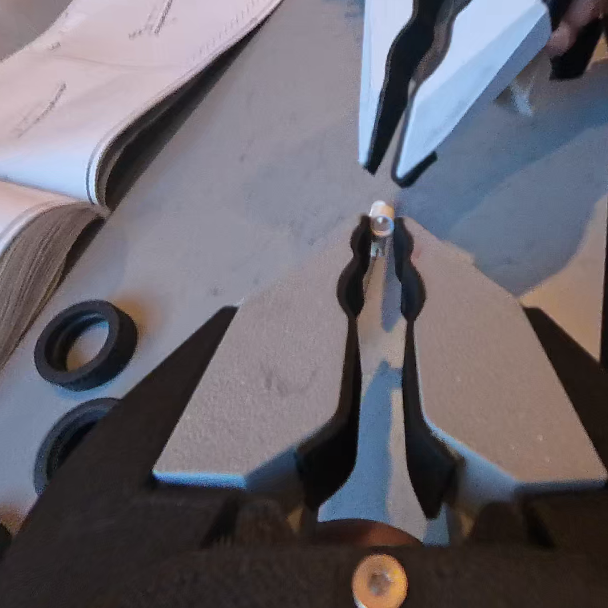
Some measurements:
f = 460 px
Q1. Give me the depth of the tabletop at pixel (251, 166). A rough figure will do.
A1. 29 centimetres

Q2. Is pixel (122, 212) farther from the camera than pixel (449, 110)? (yes/no)
A2. yes

Q3. Which is closest to the camera between pixel (317, 595) and pixel (333, 245)?
A3. pixel (317, 595)

Q4. What's the distance to pixel (552, 348) from the camera position? A rough figure will do.
A4. 8 centimetres

Q5. What's the distance to pixel (79, 162) from the camera position? A rough figure will do.
A5. 29 centimetres

Q6. What distance separates pixel (310, 153) from the camera? A rough figure will do.
A6. 28 centimetres

